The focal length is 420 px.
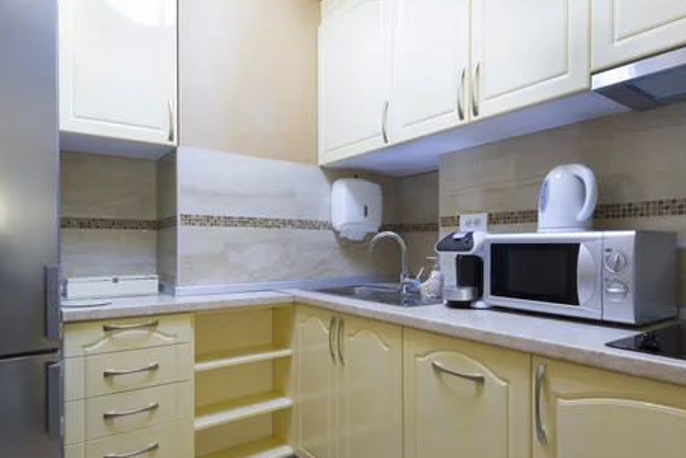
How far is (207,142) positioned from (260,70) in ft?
1.61

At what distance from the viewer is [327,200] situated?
241 centimetres

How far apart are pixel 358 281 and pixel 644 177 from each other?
4.91 ft

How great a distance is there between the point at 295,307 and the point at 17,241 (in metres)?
1.11

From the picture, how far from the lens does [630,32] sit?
3.76 ft

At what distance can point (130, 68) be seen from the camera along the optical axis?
1787 millimetres

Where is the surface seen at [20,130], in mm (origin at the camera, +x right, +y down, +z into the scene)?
(-938, -284, 1215)

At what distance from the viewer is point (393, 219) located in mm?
2643

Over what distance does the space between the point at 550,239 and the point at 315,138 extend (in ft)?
4.72

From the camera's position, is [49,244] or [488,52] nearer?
[49,244]

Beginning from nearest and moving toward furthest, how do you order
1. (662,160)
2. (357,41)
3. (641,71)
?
1. (641,71)
2. (662,160)
3. (357,41)

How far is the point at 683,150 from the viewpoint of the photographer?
1.32 metres

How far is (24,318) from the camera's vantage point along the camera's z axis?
3.93ft

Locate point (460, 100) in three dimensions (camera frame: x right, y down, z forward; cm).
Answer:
(43, -47, 156)

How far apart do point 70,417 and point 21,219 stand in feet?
2.38

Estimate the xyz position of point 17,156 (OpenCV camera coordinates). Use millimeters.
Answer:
(-941, -209, 1205)

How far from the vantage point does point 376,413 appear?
4.87 ft

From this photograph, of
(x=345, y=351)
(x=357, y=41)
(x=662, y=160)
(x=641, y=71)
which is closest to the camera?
(x=641, y=71)

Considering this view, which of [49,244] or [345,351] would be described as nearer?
[49,244]

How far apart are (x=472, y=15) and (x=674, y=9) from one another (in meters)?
0.62

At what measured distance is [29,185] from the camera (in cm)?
122

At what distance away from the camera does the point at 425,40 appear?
170cm
